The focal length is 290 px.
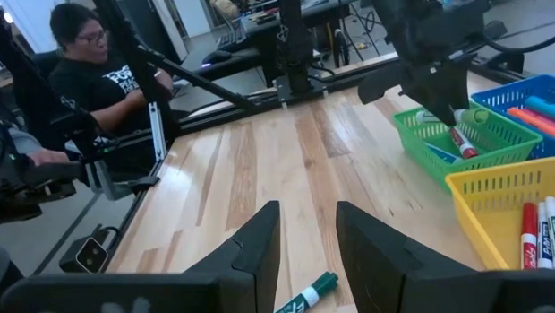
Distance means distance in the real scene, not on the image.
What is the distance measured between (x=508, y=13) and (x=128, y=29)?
4477 millimetres

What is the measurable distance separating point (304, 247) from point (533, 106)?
39.2 cm

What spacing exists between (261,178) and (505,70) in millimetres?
520

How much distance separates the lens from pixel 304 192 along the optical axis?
0.45 meters

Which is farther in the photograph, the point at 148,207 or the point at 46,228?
the point at 46,228

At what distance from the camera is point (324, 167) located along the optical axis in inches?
19.12

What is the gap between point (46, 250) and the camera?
204.3cm

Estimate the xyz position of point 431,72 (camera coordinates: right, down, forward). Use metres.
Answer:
(0.182, -0.100, 0.343)

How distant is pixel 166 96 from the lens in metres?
0.74

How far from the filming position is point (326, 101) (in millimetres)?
708

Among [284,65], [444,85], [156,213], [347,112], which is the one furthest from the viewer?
[284,65]

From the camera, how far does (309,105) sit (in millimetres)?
721

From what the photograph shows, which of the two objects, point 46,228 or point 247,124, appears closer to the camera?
point 247,124

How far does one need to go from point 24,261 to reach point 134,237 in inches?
88.20

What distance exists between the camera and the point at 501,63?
1.884 feet

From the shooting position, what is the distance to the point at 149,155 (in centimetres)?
80.4

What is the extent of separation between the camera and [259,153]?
58.7cm

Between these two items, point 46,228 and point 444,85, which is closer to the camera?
point 444,85

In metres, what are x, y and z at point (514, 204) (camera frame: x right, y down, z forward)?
(0.258, 0.052, 0.310)

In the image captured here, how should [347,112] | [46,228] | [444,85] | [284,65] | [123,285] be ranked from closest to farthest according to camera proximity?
1. [123,285]
2. [444,85]
3. [347,112]
4. [284,65]
5. [46,228]

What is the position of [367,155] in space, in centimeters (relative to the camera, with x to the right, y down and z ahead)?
(14.9, -0.1, 47.8)

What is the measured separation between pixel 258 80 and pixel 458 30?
909mm

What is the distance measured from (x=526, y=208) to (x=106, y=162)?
922mm
